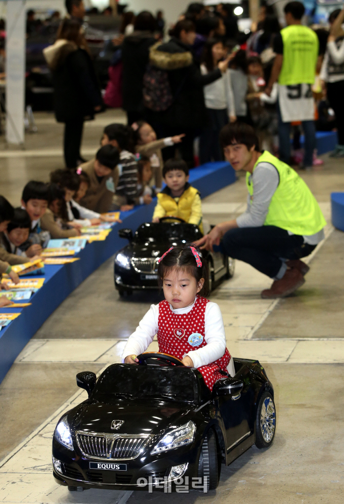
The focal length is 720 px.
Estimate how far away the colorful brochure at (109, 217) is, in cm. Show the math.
Edges: (100, 217), (119, 215)
True size ≈ 22.9 cm
Apparent size = √((119 − 100)² + (217 − 215)²) = 19 px
Depth = focal length × true size / apparent size = 720 × 22.9 / 19 = 867.8 cm
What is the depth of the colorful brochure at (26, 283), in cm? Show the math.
Edges: (1, 282), (44, 281)
True size ≈ 35.9 cm
Apparent size = √((44 − 1)² + (282 − 281)²) = 43 px
Depth = focal length × true size / apparent size = 720 × 35.9 / 43 = 601.1 cm
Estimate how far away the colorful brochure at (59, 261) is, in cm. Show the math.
Edges: (43, 260), (79, 259)
True size ≈ 34.2 cm
Apparent size = √((79 − 43)² + (260 − 259)²) = 36 px
Depth = focal length × true size / apparent size = 720 × 34.2 / 36 = 684.0 cm
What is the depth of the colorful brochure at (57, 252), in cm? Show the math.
Edges: (41, 253), (75, 251)
True size ≈ 33.3 cm
Apparent size = √((75 − 41)² + (253 − 251)²) = 34 px
Depth = focal length × true size / apparent size = 720 × 33.3 / 34 = 705.2 cm
